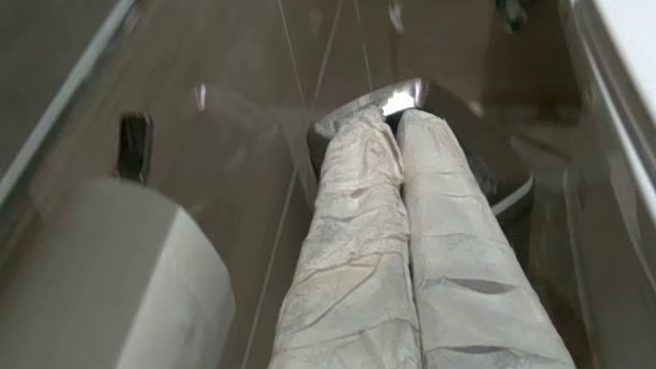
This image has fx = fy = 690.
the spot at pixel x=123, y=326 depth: 22 cm.
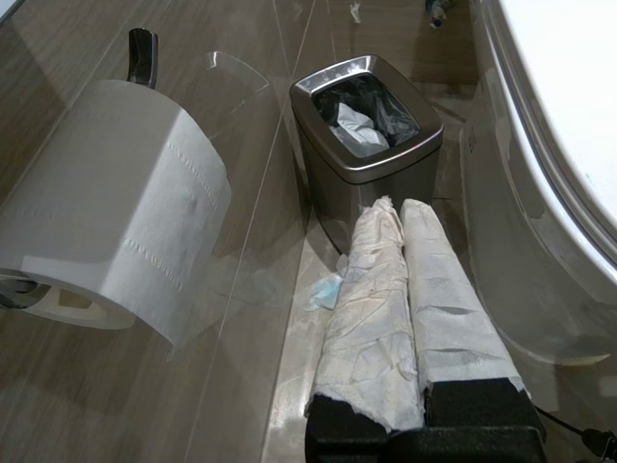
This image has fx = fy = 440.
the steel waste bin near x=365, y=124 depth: 70 cm.
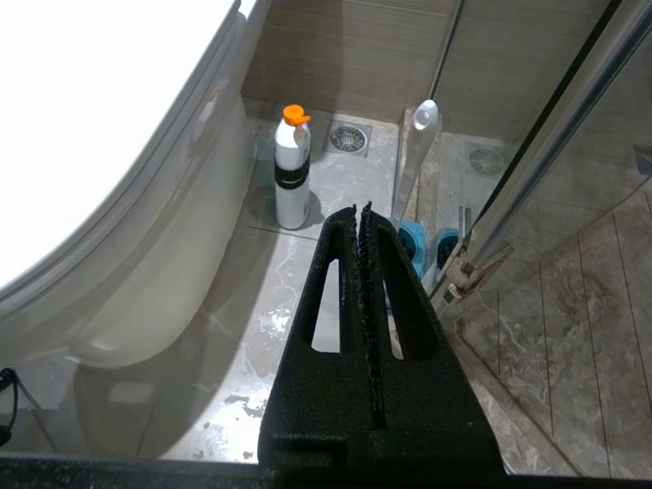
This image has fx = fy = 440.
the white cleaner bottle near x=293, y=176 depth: 65 cm.
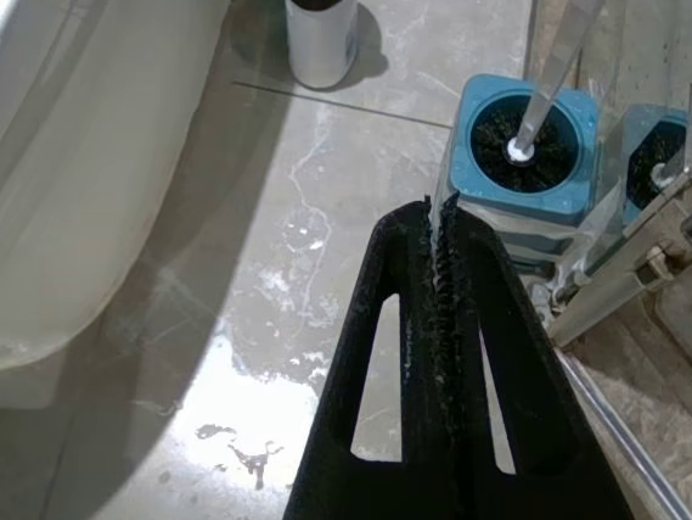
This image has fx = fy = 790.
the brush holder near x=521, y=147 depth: 52 cm.
